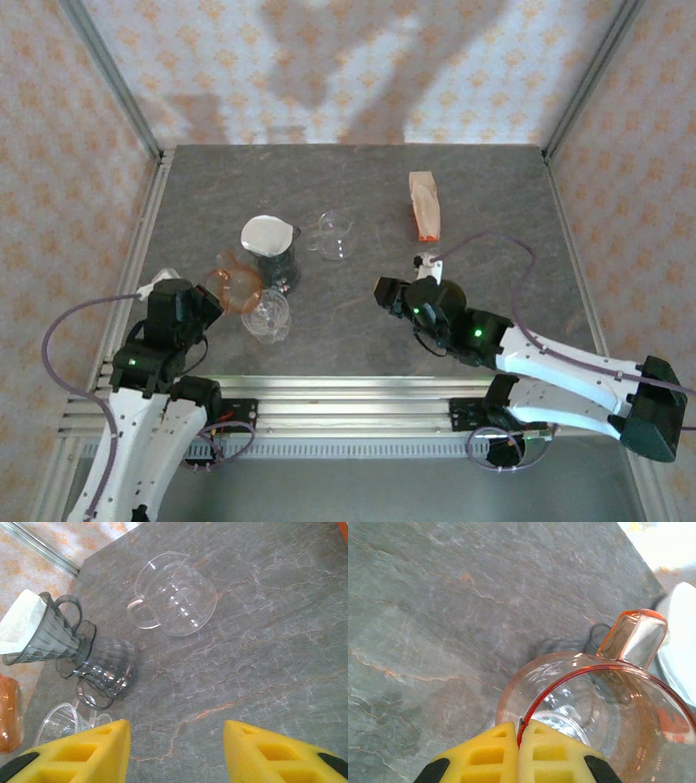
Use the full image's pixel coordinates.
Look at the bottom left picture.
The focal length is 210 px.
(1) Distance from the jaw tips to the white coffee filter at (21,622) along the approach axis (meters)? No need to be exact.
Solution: 0.17m
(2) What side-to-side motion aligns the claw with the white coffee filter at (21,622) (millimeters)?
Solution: 184mm to the left
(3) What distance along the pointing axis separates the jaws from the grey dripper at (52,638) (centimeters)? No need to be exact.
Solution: 17cm
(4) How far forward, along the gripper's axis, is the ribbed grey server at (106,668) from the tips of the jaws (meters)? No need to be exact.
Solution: 0.21m
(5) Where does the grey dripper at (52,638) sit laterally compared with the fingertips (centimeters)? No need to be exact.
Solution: 15cm to the left
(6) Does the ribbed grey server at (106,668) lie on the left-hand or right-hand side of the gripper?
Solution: left
